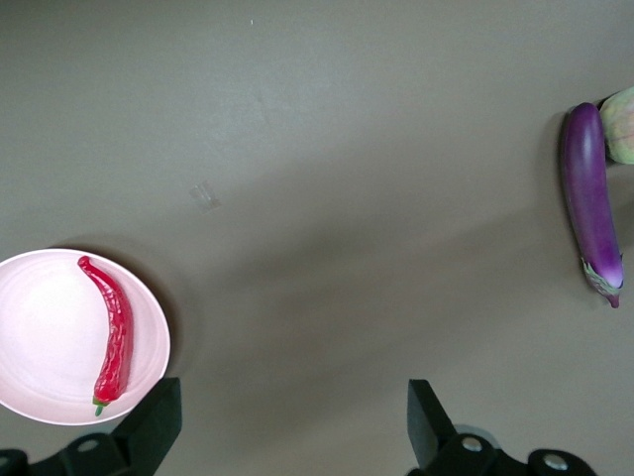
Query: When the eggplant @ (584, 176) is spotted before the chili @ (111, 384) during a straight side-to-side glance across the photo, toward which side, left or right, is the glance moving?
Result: left
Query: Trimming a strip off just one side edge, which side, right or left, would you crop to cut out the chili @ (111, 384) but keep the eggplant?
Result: left
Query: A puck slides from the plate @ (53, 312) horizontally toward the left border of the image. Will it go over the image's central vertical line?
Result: no
